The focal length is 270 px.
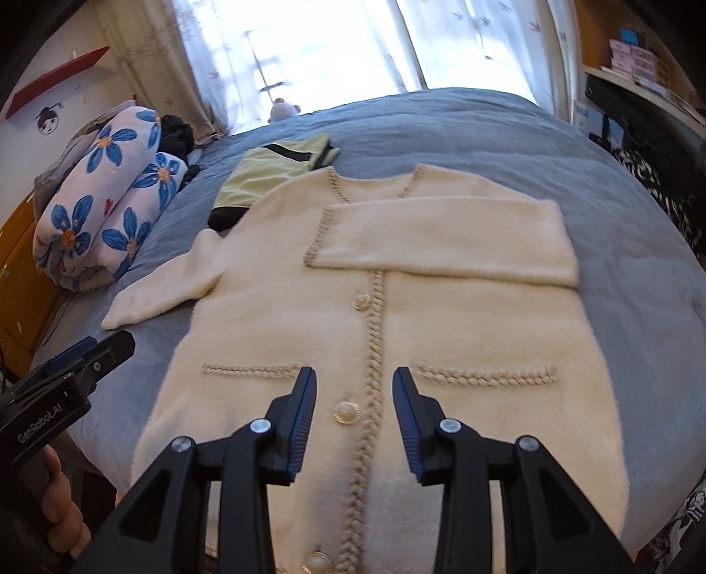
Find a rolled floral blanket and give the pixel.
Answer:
(106,194)

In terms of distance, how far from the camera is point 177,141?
2.725ft

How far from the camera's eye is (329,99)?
3.409 feet

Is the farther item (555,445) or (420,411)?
(555,445)

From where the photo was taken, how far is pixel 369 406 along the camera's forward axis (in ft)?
0.69

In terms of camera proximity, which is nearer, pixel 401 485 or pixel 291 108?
pixel 401 485

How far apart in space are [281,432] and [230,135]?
154.8cm

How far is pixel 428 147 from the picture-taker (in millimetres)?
533

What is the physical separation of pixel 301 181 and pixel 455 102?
69.9 cm

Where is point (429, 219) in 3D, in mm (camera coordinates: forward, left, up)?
(361, -106, 120)

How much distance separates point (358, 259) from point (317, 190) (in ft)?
0.70

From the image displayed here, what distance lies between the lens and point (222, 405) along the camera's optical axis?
24.9 cm

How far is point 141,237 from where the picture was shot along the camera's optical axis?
2.146 ft

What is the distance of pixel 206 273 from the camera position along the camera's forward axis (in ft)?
1.31

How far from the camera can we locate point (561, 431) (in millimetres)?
159

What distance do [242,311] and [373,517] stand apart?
28.6 cm

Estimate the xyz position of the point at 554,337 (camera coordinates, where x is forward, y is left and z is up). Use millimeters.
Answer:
(216, -200, -33)

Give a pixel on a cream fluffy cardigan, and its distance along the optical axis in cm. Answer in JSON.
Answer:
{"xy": [397, 309], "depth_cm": 28.6}

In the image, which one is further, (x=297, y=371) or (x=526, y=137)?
(x=526, y=137)
